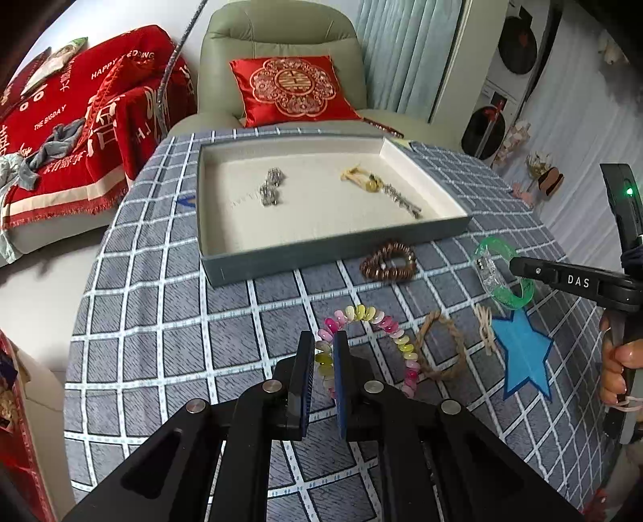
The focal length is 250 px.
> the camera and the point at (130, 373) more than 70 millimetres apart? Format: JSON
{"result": true}
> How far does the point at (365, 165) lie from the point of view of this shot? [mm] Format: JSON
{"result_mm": 342}
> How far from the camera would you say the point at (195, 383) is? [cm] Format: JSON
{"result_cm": 13.6}
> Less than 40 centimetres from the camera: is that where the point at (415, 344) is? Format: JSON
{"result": true}
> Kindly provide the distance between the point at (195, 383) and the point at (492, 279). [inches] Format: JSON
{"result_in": 9.4}
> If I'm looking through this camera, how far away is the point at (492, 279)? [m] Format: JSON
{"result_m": 0.174}
